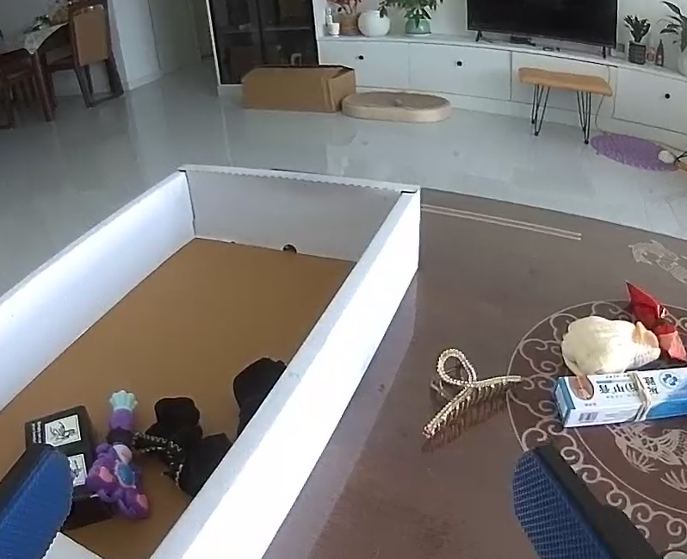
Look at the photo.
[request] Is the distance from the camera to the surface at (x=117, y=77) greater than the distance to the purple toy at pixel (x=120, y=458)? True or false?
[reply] true
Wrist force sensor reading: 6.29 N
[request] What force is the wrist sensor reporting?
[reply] The wrist sensor is reporting a force of 6.29 N.
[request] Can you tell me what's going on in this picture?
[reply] A gripper's two blue-padded fingers are over a brown patterned table holding a white-sided box with a few items in it and some other small objects beside it, with a living room behind.
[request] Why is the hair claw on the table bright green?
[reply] The hair claw isn't green; it's a gold colour.
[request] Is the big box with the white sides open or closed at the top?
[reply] Open at the top
